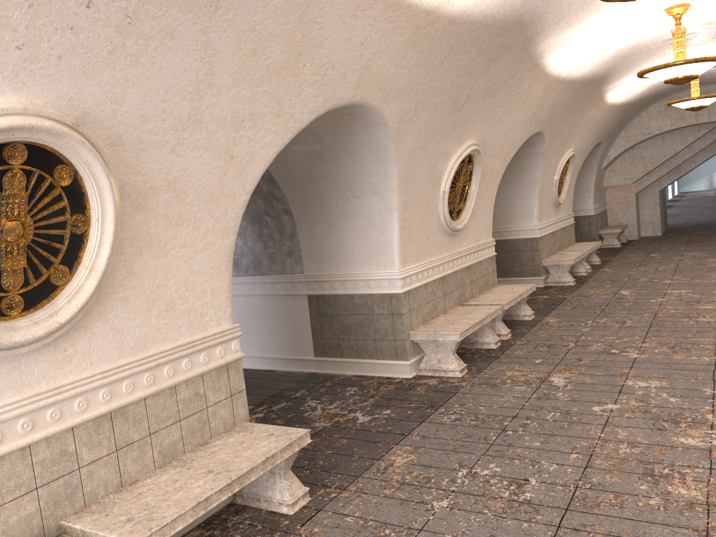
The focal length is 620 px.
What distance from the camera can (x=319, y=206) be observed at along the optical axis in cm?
716

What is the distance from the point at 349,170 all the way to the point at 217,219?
2607mm

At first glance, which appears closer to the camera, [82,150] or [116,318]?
[82,150]

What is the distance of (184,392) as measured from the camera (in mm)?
4134

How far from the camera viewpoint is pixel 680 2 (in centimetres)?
757

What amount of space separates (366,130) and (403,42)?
1094 millimetres

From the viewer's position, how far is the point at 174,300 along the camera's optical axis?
13.3 feet

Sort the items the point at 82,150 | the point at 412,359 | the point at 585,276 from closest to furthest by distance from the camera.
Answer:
1. the point at 82,150
2. the point at 412,359
3. the point at 585,276

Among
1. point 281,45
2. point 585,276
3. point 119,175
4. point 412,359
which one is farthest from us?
point 585,276

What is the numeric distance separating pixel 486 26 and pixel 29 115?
441 centimetres

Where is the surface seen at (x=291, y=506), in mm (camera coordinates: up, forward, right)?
(-1599, 4165, -444)

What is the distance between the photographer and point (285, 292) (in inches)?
304

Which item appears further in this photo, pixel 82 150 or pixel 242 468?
pixel 242 468

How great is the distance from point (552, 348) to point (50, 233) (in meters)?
5.90

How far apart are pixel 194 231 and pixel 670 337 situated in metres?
6.03

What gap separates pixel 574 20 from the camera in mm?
7067

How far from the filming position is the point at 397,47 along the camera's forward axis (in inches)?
201

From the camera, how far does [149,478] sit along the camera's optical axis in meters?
3.76

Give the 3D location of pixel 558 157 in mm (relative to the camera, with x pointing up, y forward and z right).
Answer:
(2218, 12408, 4009)

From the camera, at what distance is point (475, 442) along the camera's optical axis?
5.03 m

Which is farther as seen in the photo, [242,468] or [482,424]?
[482,424]

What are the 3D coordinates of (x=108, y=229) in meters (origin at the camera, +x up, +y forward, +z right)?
(0.21, 3.43, -1.38)

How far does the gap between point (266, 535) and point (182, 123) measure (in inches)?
103
